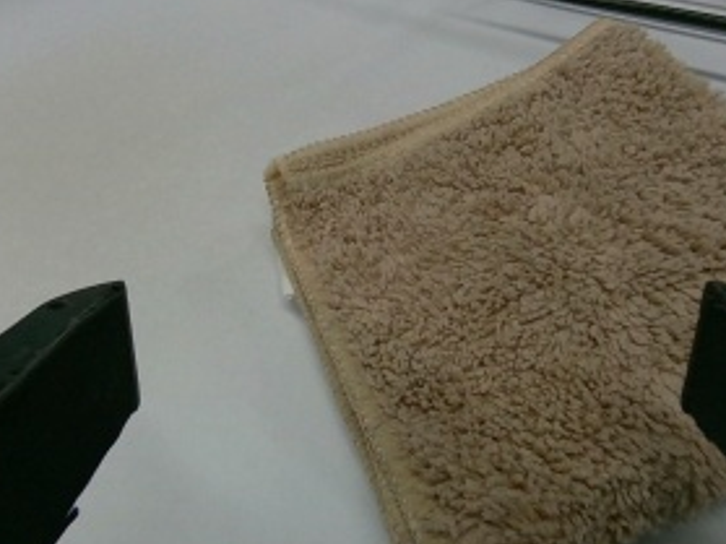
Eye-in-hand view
Distance from camera: which is greater, the point at (45,368) or the folded towel at (571,339)?
The folded towel at (571,339).
Need depth of the point at (415,100) from the camera.
21.3 cm.
Looking at this photo, what's the depth of the point at (464,331)?
14.3 cm.
hey which is further back, the point at (284,540) or the point at (529,100)
The point at (529,100).
From the camera, how far is the point at (107,141)?
24.2 cm.
what depth is the point at (594,269) at
14.6 cm.
Between the point at (284,540) and the folded towel at (571,339), how far is it?
8.2 cm.
